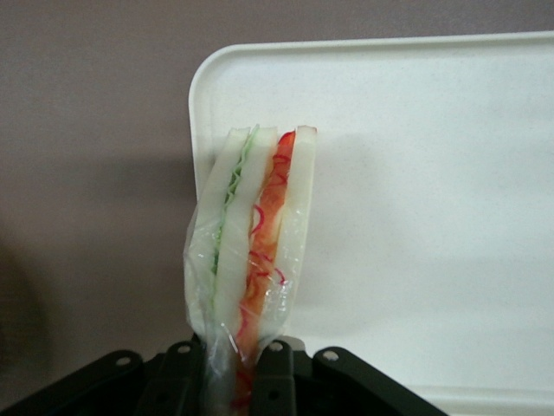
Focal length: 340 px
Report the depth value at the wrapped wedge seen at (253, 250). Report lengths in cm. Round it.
About 14cm from the camera.
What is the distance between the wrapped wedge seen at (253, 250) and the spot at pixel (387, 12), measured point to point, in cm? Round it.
About 17cm.
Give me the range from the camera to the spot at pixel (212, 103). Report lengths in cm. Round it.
The spot at pixel (212, 103) sits about 23cm away.
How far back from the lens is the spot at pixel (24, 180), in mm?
That's 255mm.
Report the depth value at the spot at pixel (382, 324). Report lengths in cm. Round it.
26cm from the camera.
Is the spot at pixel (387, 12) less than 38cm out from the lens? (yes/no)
yes
